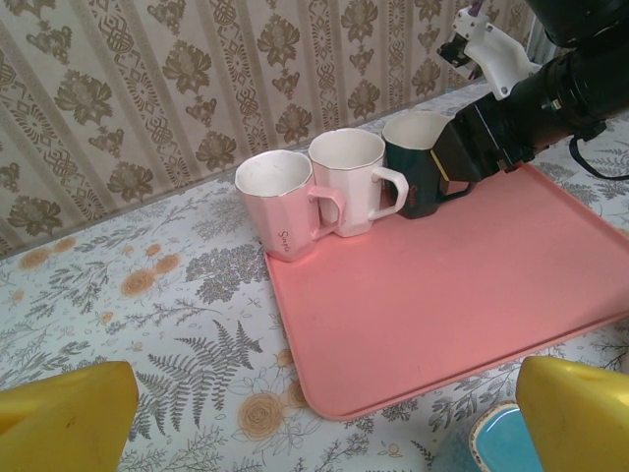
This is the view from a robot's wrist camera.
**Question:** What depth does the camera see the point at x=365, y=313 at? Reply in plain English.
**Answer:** That's 39.5 cm.

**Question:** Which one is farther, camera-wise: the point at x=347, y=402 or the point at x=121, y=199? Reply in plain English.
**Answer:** Farther: the point at x=121, y=199

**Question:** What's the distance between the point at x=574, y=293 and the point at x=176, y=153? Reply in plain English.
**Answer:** Best guess: 56.2 cm.

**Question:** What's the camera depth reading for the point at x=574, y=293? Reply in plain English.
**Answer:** Roughly 38.1 cm from the viewpoint.

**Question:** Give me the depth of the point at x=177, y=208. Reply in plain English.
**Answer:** Around 56.7 cm.

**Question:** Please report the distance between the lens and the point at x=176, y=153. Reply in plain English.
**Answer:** It's about 60.2 cm away.

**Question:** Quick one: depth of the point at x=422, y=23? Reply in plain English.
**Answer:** Looks like 66.2 cm.

